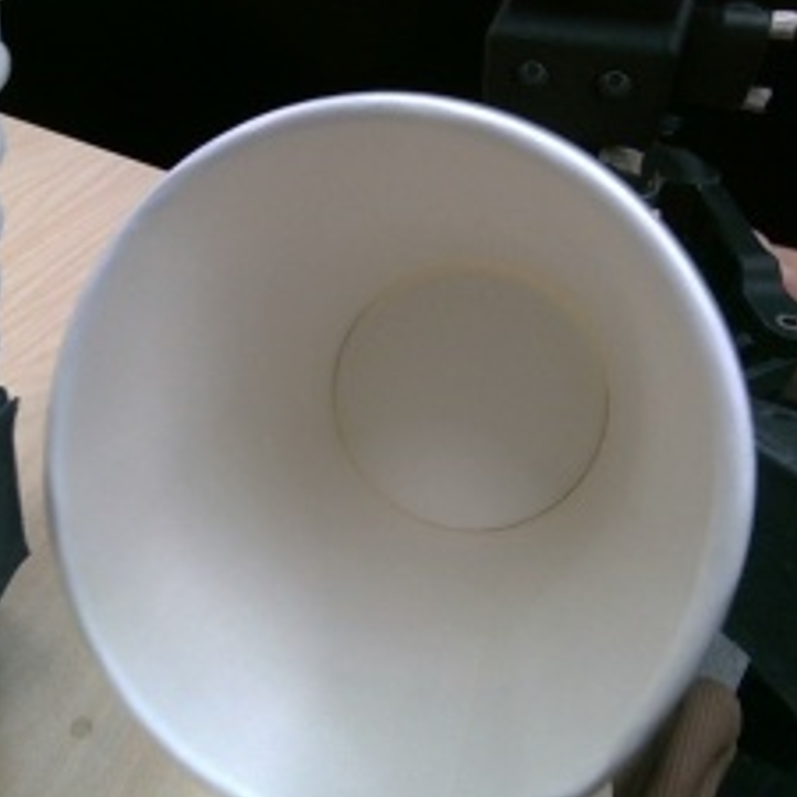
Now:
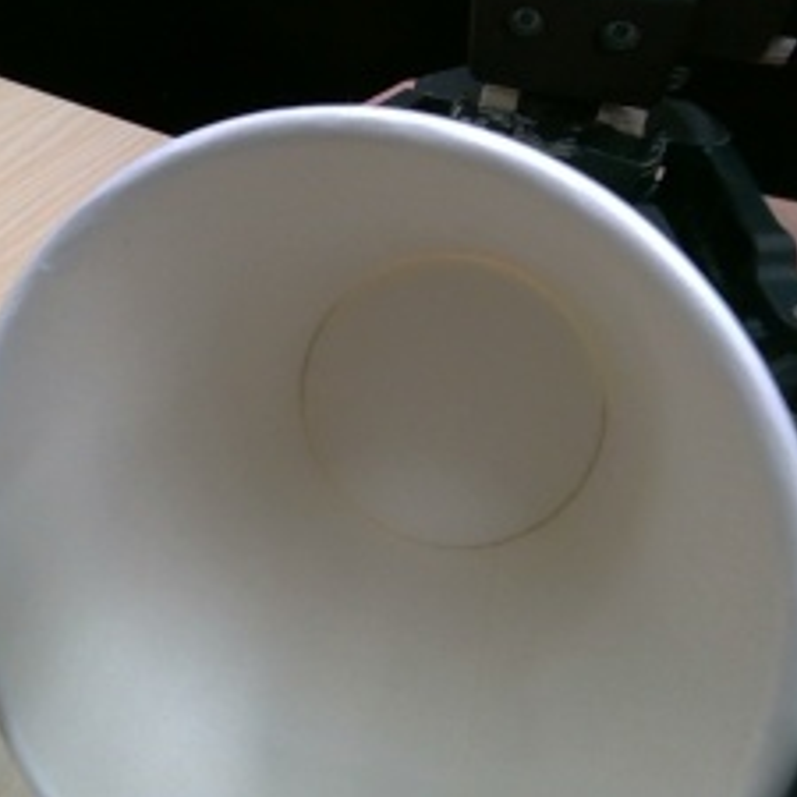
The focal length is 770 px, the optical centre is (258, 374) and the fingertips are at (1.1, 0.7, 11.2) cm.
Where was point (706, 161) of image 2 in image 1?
[698, 196]
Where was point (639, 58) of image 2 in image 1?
[633, 105]
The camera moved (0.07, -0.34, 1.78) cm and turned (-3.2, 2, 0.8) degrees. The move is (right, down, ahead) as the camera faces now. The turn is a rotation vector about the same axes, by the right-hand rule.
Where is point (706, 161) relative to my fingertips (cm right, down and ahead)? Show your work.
In image 1: (698, 196)
Lens distortion: small
Corrected for the turn = (698, 196) rotated by (3.2, -2, -0.8) degrees = (666, 148)
Disparity in x = 666 − 706 = -40 px
Pixels from centre = 666 − 258 = 408 px
Depth = (focal length × move right − pixels from centre × move ahead) ÷ disparity = (770 × 0.07 − 408 × 1.78) ÷ (-40) = (53.9 − 726.24) ÷ (-40) = -672.34 ÷ (-40) = 16.8 cm
Right of the camera = (x − centre x) × depth ÷ focal length = (706 − 258) × 16.8 ÷ 770 = 9.8 cm
Down from the camera = (y − centre y) × depth ÷ focal length = (161 − 374) × 16.8 ÷ 770 = -4.6 cm
Offset = (right, down, depth) − fingertips = (9.8, -4.6, 16.8) − (1.1, 0.7, 11.2) = (8.7, -5.3, 5.6) cm
If I closed now, would that point be between the fingertips? no
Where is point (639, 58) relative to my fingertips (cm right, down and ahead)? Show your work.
In image 1: (633, 105)
Lens distortion: small
Corrected for the turn = (633, 105) rotated by (3.2, -2, -0.8) degrees = (604, 55)
Disparity in x = 604 − 639 = -35 px
Pixels from centre = 604 − 258 = 346 px
Depth = (focal length × move right − pixels from centre × move ahead) ÷ disparity = (770 × 0.07 − 346 × 1.78) ÷ (-35) = (53.9 − 615.88) ÷ (-35) = -561.98 ÷ (-35) = 16.1 cm
Right of the camera = (x − centre x) × depth ÷ focal length = (639 − 258) × 16.1 ÷ 770 = 8.0 cm
Down from the camera = (y − centre y) × depth ÷ focal length = (58 − 374) × 16.1 ÷ 770 = -6.6 cm
Offset = (right, down, depth) − fingertips = (8.0, -6.6, 16.1) − (1.1, 0.7, 11.2) = (6.9, -7.3, 4.9) cm
If I closed now, would that point be between the fingertips? no
